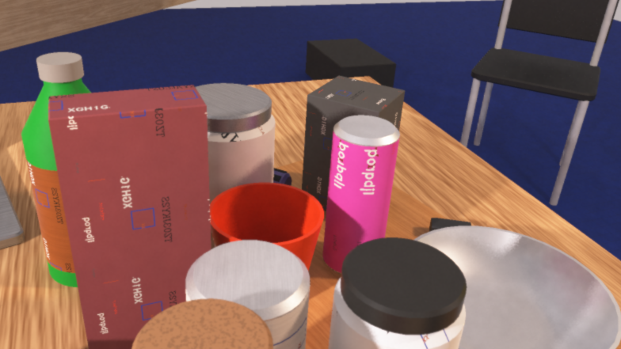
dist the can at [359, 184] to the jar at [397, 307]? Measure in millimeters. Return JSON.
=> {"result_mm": 179}
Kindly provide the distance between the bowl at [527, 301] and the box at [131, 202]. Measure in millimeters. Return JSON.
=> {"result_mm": 329}
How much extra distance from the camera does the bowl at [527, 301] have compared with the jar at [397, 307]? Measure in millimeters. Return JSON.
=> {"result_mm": 198}
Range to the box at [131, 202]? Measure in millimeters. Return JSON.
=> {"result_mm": 347}
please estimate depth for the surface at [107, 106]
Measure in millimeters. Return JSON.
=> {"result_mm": 324}
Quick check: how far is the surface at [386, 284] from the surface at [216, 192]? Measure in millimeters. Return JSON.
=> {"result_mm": 221}
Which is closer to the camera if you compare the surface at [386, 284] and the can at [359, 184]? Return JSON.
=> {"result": "surface at [386, 284]"}
